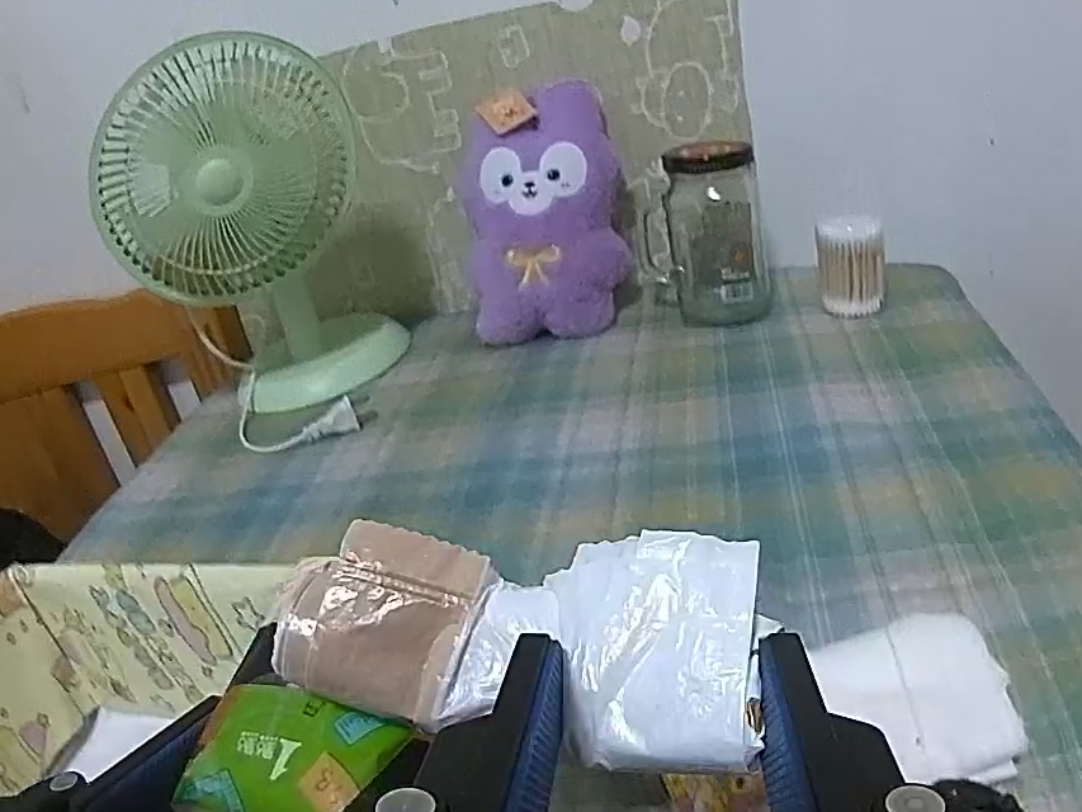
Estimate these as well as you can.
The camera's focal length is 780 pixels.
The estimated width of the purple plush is 122 millimetres.
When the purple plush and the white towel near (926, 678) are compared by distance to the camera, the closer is the white towel.
